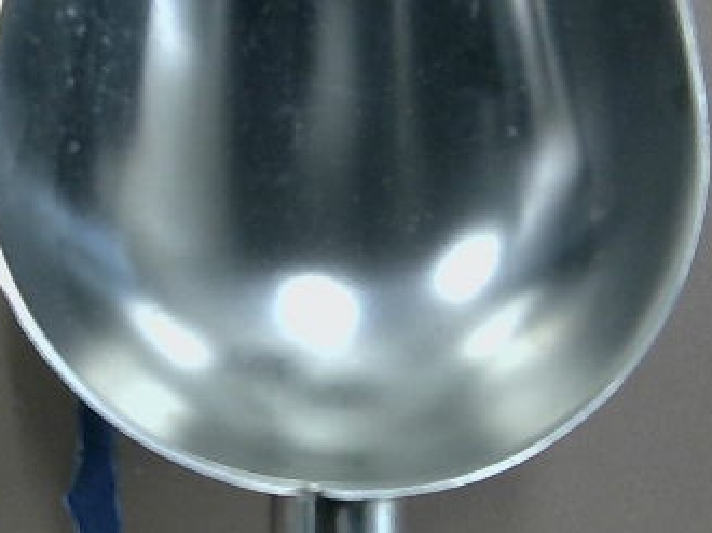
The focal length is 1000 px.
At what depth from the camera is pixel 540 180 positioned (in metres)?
0.17

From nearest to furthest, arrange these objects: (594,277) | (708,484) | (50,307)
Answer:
(50,307)
(594,277)
(708,484)

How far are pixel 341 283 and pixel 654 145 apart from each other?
5.4 cm

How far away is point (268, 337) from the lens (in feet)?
0.52

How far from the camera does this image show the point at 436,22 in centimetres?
17.2

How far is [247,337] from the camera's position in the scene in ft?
0.52

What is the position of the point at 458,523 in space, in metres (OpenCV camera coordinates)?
(0.019, 0.047, 0.183)

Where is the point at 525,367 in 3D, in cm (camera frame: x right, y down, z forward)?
(2.6, 1.6, 16.0)

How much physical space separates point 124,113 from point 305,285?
40 millimetres

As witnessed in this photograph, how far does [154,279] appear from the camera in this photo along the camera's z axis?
0.503 ft

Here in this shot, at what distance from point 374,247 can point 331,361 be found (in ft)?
0.07

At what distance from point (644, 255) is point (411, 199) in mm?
37

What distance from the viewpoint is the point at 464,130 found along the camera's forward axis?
0.17 meters

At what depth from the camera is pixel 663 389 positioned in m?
0.19

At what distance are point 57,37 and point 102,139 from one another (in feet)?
0.05

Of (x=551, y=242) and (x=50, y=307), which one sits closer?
(x=50, y=307)

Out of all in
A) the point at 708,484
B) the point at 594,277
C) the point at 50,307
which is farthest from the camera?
the point at 708,484

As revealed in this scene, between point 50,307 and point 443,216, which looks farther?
point 443,216

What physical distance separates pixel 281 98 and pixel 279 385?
4.8 cm

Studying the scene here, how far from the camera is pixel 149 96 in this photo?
0.16 m

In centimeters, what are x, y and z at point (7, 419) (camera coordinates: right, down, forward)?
(-6.2, 2.7, 17.1)

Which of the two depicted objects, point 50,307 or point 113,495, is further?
point 113,495

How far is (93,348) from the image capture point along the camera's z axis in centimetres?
14.1
